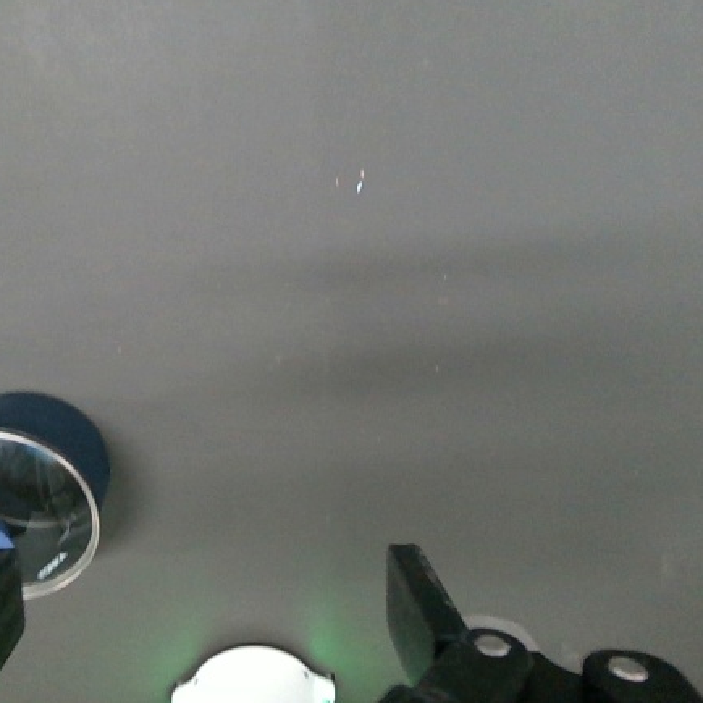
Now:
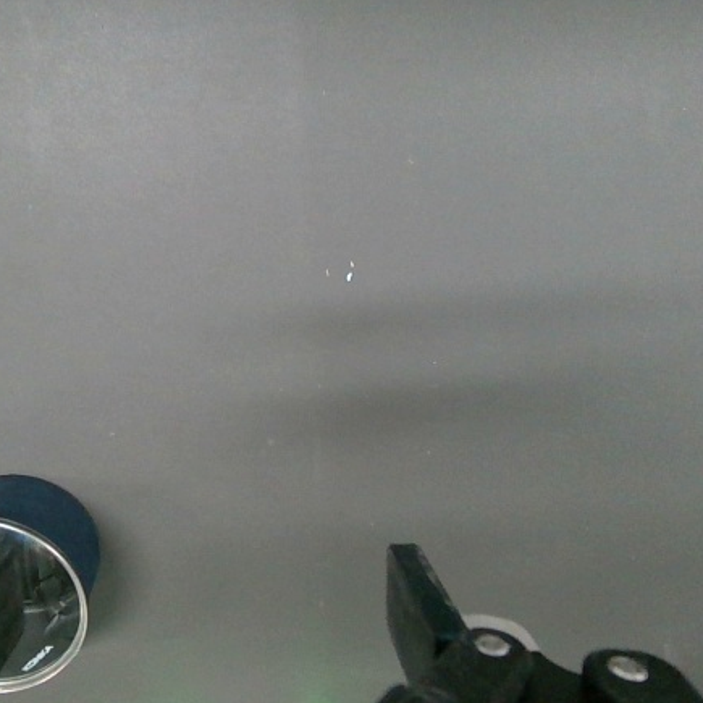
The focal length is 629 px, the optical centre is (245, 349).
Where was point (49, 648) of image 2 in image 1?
[63, 555]
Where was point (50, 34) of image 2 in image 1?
out of view
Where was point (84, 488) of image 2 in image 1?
[93, 404]
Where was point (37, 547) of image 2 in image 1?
[49, 459]
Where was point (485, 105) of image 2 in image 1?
[506, 0]
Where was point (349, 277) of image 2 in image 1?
[359, 188]
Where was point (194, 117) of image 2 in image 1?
[199, 14]
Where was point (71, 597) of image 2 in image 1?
[83, 510]
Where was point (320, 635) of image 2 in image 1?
[326, 547]
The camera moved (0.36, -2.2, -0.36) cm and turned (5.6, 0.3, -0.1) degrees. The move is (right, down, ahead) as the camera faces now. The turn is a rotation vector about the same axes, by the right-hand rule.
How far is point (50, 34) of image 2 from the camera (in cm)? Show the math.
In image 1: out of view, so can't triangulate
Depth by eye ≈ 48.0 cm
